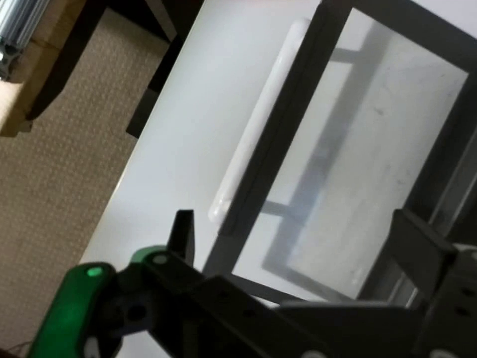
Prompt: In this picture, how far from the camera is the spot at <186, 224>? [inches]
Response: 5.5 in

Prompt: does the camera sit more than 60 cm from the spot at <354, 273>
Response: No

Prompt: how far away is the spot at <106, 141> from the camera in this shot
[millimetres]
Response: 1157 mm

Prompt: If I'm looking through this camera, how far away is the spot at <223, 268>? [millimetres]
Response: 323 mm

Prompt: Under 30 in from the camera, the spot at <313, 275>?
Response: Yes

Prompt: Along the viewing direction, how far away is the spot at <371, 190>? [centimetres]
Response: 36.1 cm

